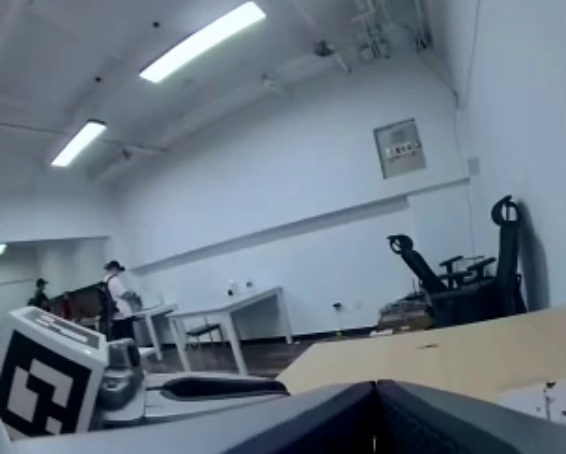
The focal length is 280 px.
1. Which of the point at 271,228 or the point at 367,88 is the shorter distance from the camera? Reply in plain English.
Going with the point at 367,88.
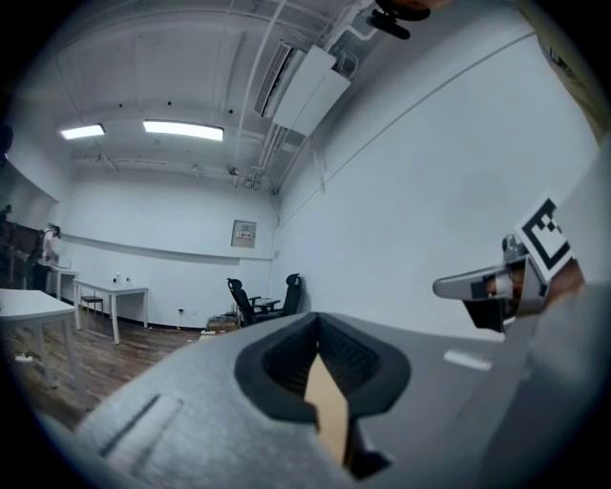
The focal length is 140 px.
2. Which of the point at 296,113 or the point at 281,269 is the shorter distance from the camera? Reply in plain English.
Going with the point at 296,113.
